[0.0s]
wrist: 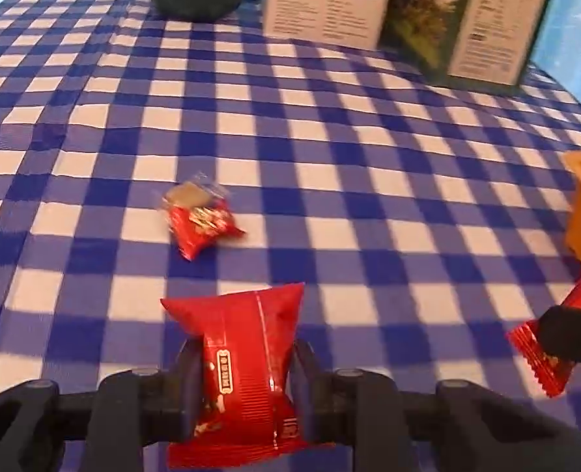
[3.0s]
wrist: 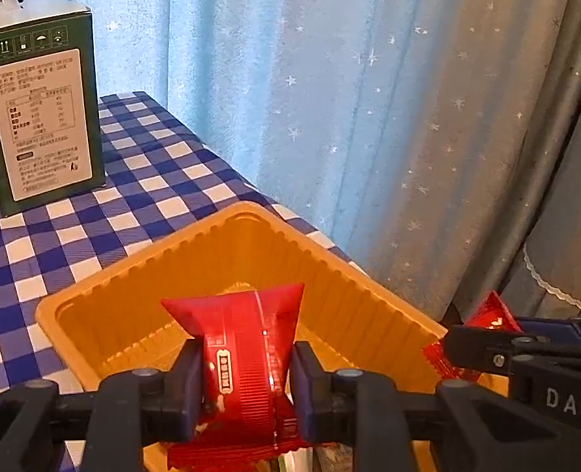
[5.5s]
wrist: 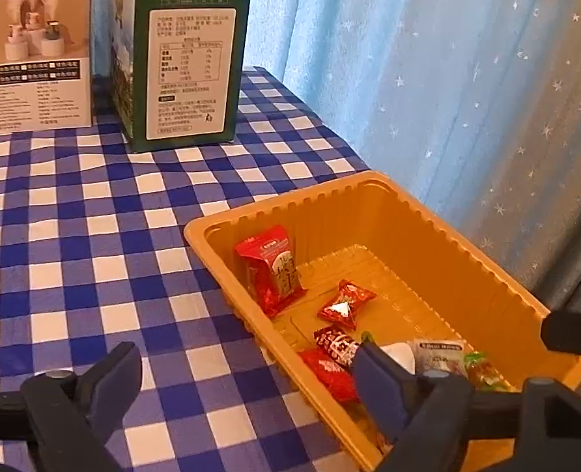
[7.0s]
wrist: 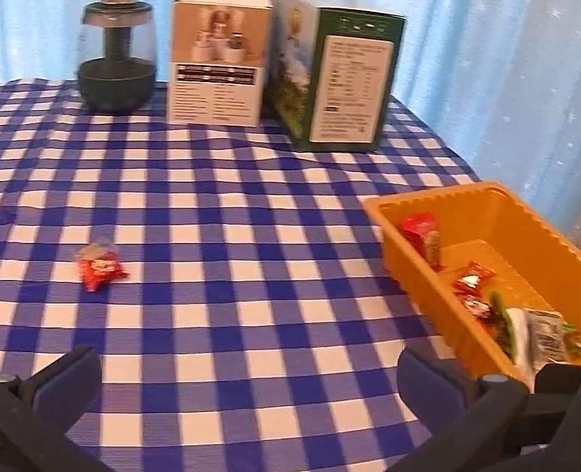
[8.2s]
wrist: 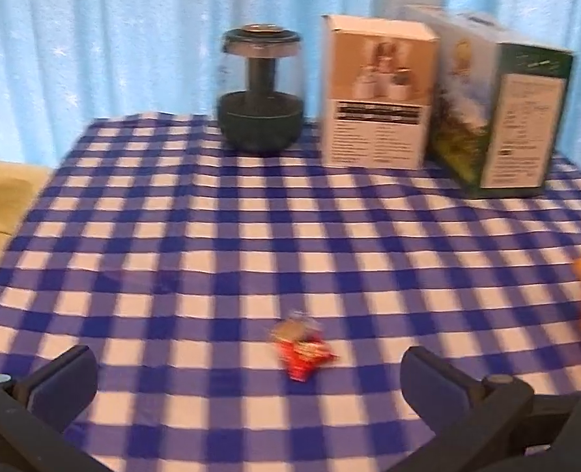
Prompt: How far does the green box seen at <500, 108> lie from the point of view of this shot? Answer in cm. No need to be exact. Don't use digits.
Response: fifty-two centimetres

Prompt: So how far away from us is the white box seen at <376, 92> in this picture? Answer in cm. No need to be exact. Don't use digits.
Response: fifty-nine centimetres

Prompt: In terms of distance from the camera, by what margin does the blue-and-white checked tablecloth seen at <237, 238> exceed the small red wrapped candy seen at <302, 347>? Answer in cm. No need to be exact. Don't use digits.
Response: thirteen centimetres

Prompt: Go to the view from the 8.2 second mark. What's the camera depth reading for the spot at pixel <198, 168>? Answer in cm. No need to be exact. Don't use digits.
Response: sixty-one centimetres

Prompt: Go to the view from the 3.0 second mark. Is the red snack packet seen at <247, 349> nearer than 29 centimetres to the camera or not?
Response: yes

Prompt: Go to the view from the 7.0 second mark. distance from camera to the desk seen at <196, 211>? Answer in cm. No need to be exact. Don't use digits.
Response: fifty-two centimetres

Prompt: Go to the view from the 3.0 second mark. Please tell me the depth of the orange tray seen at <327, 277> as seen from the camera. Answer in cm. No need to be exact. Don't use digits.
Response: thirty-eight centimetres

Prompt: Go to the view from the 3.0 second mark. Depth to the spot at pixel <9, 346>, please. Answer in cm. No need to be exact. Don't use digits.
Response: thirty-four centimetres

